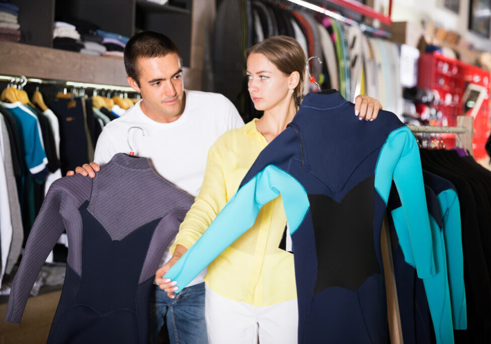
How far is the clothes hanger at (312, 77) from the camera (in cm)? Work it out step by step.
Edge pixels: (317, 56), (317, 91)
True size ~ 10.5 cm
Size in the image = 91 - 56 = 35 px
Focal length ~ 450 px
Distance = focal length * true size / size in the image = 450 * 10.5 / 35 = 135.0 cm
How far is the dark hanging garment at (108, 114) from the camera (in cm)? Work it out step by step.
Edge pixels: (100, 108), (115, 119)
True size ~ 10.8 cm
Size in the image = sqrt((115 - 100)**2 + (119 - 108)**2) = 19 px
Distance = focal length * true size / size in the image = 450 * 10.8 / 19 = 255.8 cm
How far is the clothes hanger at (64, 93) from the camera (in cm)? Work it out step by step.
Edge pixels: (56, 95), (71, 95)
True size ~ 9.3 cm
Size in the image = 71 - 56 = 15 px
Distance = focal length * true size / size in the image = 450 * 9.3 / 15 = 279.0 cm
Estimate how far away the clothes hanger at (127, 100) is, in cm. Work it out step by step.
Edge pixels: (127, 93), (127, 109)
True size ~ 10.4 cm
Size in the image = 109 - 93 = 16 px
Distance = focal length * true size / size in the image = 450 * 10.4 / 16 = 292.5 cm
